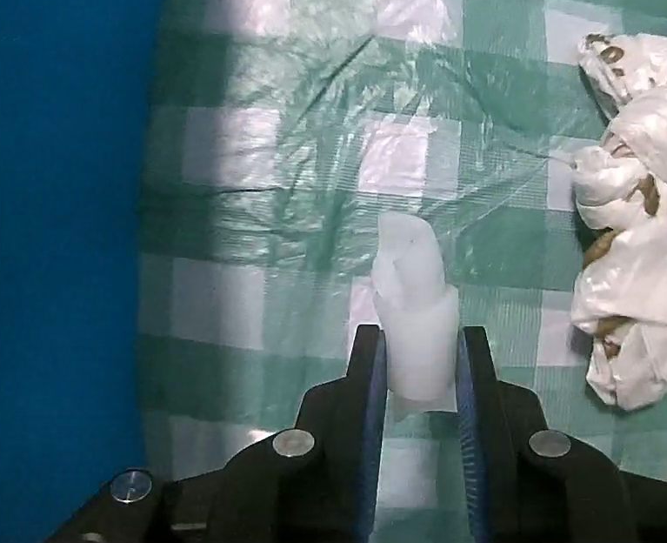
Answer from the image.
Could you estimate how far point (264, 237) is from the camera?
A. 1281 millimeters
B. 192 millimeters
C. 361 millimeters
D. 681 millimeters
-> B. 192 millimeters
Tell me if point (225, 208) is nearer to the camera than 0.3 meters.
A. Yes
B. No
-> A. Yes
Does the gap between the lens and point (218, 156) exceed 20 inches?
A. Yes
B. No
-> B. No
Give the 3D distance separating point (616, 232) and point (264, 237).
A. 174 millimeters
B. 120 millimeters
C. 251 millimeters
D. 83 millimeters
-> B. 120 millimeters
